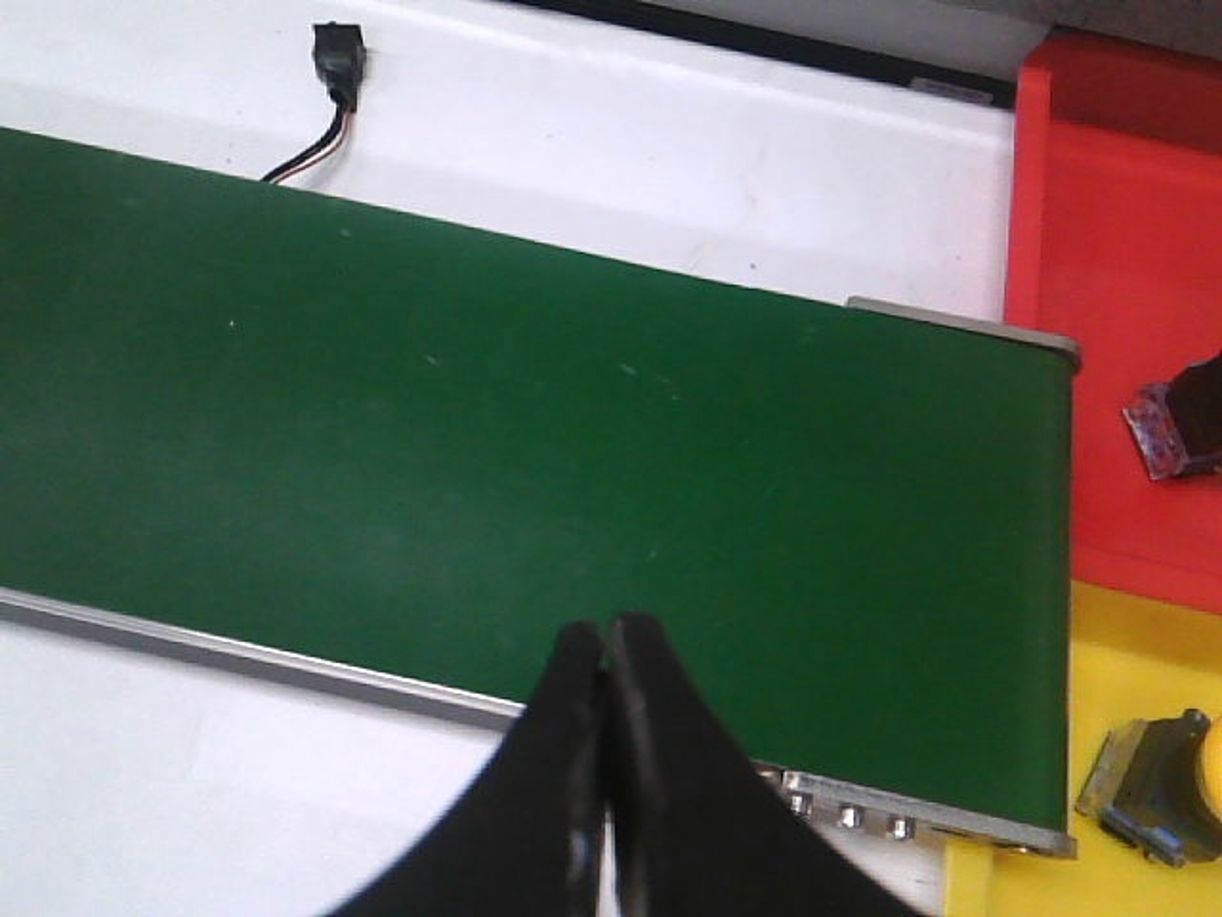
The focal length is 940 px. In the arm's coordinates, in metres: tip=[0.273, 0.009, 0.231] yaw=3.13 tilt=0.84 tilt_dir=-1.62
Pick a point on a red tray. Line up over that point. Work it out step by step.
Red tray: pixel (1117, 144)
Where the gripper would land: (605, 822)
Offset right in the picture ~ 0.240 m
Offset up in the picture ~ 0.292 m
Picture right, in the arm's axes = (cos(yaw), sin(yaw)) = (cos(3.13), sin(3.13)) = (-1.000, 0.012)
Picture up, in the arm's axes = (-sin(yaw), cos(yaw)) = (-0.012, -1.000)
Move = offset right * picture right + offset up * picture up = 0.240 * (-1.000, 0.012) + 0.292 * (-0.012, -1.000) = (-0.244, -0.289) m
Target = tip + move = (0.273, 0.009) + (-0.244, -0.289) = (0.029, -0.280) m
Distance to move = sqrt((-0.244)**2 + (-0.289)**2) = 0.378 m
Lined up before moving (within 0.02 m)? 0.378 >= 0.02, so no
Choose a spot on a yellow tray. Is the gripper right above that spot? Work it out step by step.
Yellow tray: pixel (1148, 658)
Where the gripper would land: (605, 822)
Offset right in the picture ~ 0.195 m
Offset up in the picture ~ 0.059 m
Picture right, in the arm's axes = (cos(yaw), sin(yaw)) = (cos(3.13), sin(3.13)) = (-1.000, 0.012)
Picture up, in the arm's axes = (-sin(yaw), cos(yaw)) = (-0.012, -1.000)
Move = offset right * picture right + offset up * picture up = 0.195 * (-1.000, 0.012) + 0.059 * (-0.012, -1.000) = (-0.196, -0.057) m
Target = tip + move = (0.273, 0.009) + (-0.196, -0.057) = (0.077, -0.048) m
Distance to move = sqrt((-0.196)**2 + (-0.057)**2) = 0.204 m
Lined up (within 0.02 m)? 0.204 >= 0.02, so no
